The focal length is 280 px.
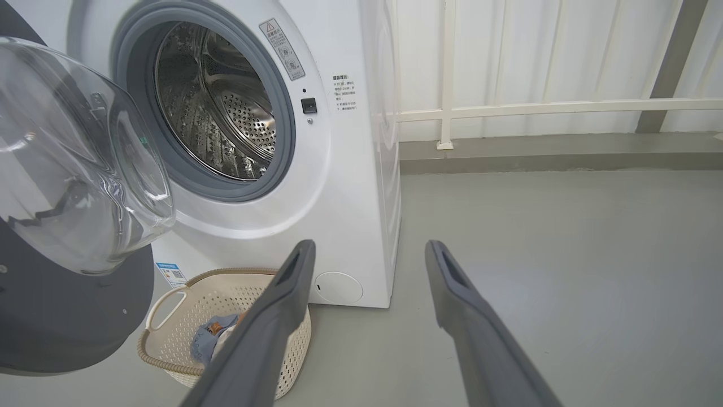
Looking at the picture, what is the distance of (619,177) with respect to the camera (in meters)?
0.99

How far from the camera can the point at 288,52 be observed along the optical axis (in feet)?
1.25

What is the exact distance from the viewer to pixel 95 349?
267 mm

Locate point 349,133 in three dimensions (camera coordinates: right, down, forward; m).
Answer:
(-0.016, -0.103, 0.409)

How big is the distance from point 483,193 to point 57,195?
1.05 m

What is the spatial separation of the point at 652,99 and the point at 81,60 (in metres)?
1.57

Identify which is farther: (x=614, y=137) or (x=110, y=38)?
(x=614, y=137)

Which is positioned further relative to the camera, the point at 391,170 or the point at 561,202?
the point at 561,202

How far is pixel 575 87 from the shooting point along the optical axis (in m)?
1.02

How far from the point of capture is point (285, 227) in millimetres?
534

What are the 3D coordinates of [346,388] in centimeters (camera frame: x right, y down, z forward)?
(-2.5, 32.9, 49.8)

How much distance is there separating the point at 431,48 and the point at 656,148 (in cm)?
90.3

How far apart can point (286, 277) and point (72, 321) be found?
30.5cm

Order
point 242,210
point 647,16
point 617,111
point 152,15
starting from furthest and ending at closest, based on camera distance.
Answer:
point 617,111
point 647,16
point 242,210
point 152,15

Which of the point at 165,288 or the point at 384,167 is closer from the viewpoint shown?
the point at 384,167

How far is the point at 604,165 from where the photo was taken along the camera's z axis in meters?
1.03

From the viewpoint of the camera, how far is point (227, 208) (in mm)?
557

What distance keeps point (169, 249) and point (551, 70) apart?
1329 mm

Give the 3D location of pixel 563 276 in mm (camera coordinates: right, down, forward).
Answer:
(472, 170, 646)

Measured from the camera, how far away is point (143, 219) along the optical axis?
0.33m

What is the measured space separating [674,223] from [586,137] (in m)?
0.53

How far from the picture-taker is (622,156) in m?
1.00

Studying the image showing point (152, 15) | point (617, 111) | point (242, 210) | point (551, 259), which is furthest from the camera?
point (617, 111)
